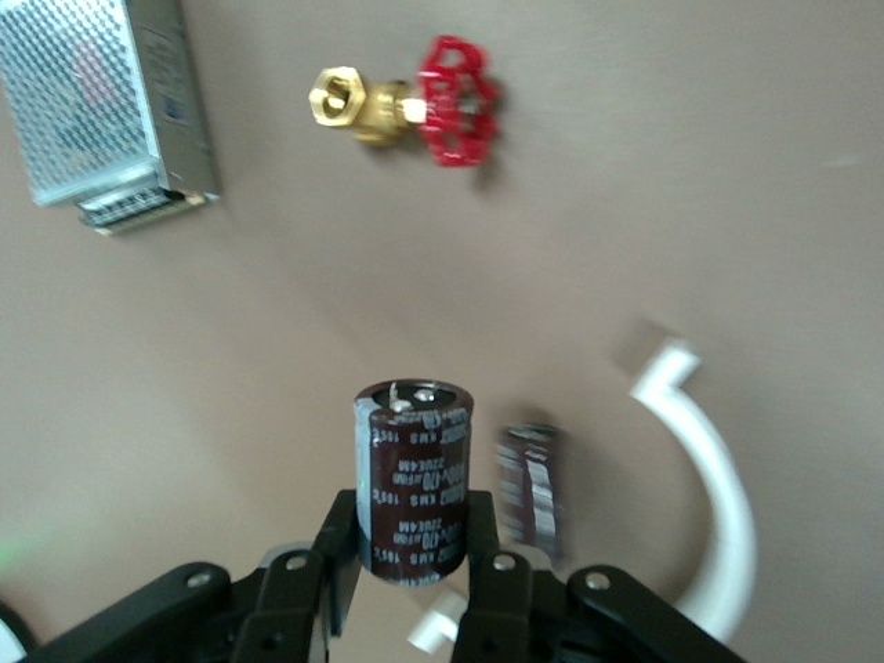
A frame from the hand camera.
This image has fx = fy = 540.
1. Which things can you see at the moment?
I can see a metal power supply with a perforated cover, a brass valve with a red handwheel, two dark cylindrical capacitors, a curved white piece and my black gripper fingers.
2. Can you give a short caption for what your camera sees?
A black gripper holds a brown capacitor above a plain surface with assorted hardware on it.
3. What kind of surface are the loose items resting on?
They are resting on a plain, smooth, greyish-beige surface.
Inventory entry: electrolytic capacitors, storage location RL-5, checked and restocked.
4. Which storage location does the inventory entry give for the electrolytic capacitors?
The entry gives the storage location as RL-5.
5. Camera distance of the dark brown capacitor seen at (415, 477)? A rough figure will do.
130 millimetres
6. How long is the dark brown capacitor seen at (415, 477), measured along its longest visible side? A rough figure will do.
53 millimetres
7. Any idea how wide the dark brown capacitor seen at (415, 477) is? A rough figure will do.
29 millimetres
